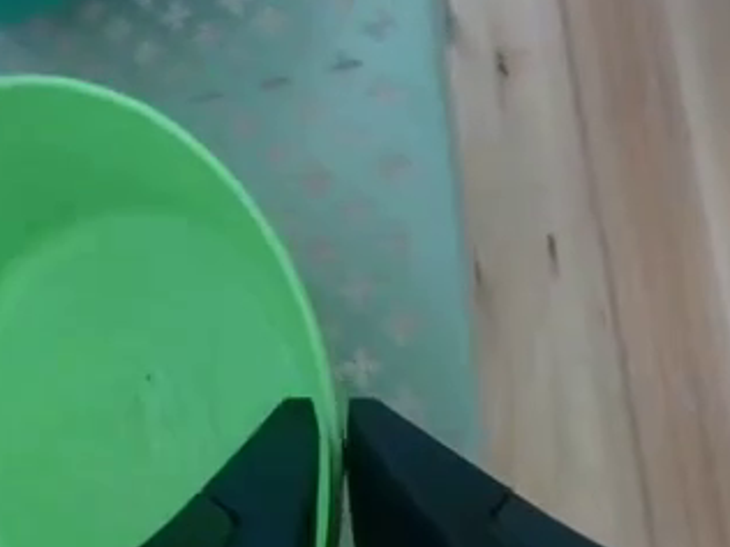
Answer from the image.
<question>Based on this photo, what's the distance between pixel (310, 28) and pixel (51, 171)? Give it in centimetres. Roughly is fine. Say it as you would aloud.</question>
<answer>Seven centimetres</answer>
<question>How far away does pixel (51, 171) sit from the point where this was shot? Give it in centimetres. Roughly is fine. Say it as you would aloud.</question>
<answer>Twelve centimetres</answer>
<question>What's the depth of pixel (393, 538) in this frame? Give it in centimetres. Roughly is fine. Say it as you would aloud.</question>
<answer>Eight centimetres</answer>
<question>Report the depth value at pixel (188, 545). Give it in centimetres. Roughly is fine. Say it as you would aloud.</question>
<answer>Six centimetres</answer>
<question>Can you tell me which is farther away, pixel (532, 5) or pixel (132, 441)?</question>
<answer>Pixel (532, 5)</answer>
